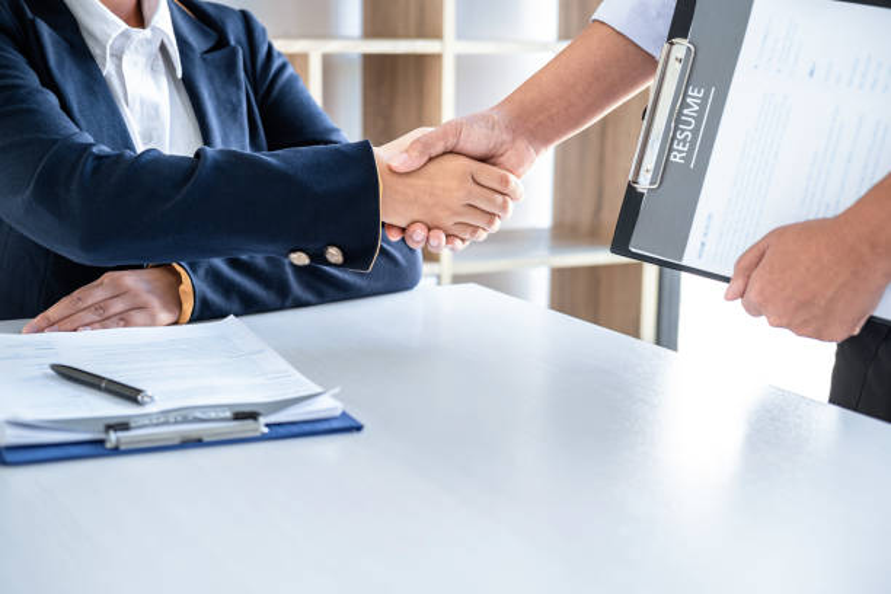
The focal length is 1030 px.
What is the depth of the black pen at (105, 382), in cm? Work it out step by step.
Opposite edges: (49, 365), (151, 400)
Actual size across the view ≈ 9.3 cm
Apparent size = sqrt((151 - 49)^2 + (400 - 365)^2) = 108 px
Distance from the camera = focal length * actual size / apparent size = 1030 * 9.3 / 108 = 88.7 cm
